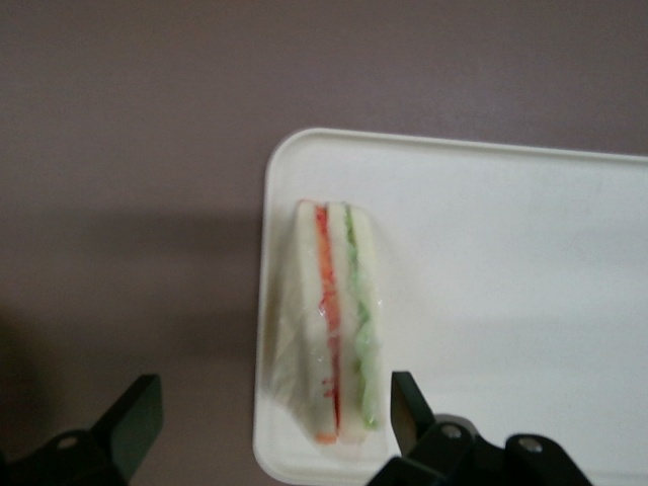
* **depth at the sandwich at column 337, row 334 (metres):** 0.24
* **the tray at column 505, row 273 distance from viewpoint (metres):** 0.29
* **point column 318, row 50 depth value (metres):** 0.26
* **point column 163, row 371 depth (from camera) (metres):** 0.31
* **camera-to-point column 509, row 109 distance (metres):** 0.27
* **point column 608, row 67 depth (metres):** 0.27
* **real distance the tray at column 505, row 273 to the sandwich at column 337, row 334 (metres):** 0.14
